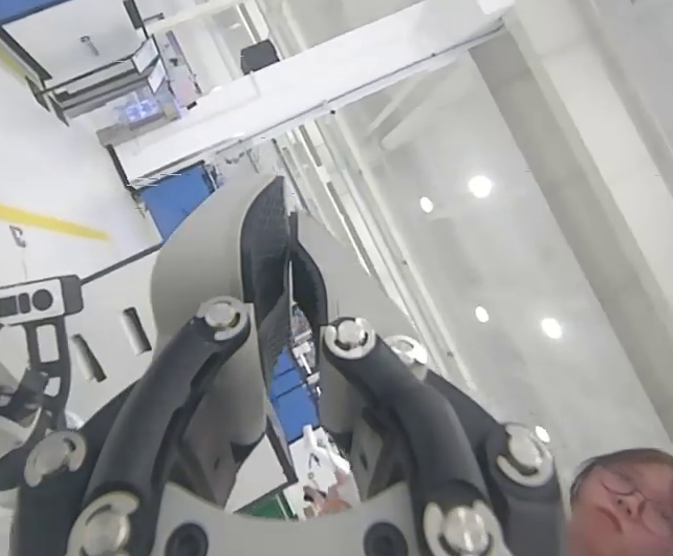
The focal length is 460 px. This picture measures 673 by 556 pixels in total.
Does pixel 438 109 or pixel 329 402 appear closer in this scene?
pixel 329 402

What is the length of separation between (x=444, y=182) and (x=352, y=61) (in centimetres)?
156.8

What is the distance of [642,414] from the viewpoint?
3804 mm

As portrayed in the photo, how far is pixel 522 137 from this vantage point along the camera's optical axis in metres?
3.359

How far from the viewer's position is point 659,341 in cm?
343.5

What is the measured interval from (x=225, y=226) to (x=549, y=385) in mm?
4700

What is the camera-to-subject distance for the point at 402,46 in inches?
117.88

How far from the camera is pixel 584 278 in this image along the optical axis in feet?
11.723

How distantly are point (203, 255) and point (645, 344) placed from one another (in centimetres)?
398.5

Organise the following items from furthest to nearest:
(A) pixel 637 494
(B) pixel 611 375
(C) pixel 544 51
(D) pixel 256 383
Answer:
(B) pixel 611 375 > (C) pixel 544 51 > (A) pixel 637 494 > (D) pixel 256 383

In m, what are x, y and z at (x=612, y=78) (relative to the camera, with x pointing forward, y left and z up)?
(2.840, -1.618, 1.221)

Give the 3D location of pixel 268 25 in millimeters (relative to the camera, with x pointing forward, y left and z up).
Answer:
(4367, 700, 2628)

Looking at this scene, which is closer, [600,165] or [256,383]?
[256,383]

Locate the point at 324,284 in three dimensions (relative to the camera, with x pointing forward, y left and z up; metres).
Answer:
(0.105, 0.003, 0.000)

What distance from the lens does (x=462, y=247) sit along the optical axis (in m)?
4.463

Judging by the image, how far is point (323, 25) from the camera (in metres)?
4.189

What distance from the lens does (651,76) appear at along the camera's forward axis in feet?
8.942

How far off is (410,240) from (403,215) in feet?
0.952

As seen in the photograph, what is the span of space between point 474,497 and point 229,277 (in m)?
0.056

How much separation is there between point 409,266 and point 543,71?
261.7 cm

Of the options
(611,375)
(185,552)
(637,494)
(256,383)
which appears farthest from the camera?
(611,375)

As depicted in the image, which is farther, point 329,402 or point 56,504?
point 329,402

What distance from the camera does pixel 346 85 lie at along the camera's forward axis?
3.057 meters
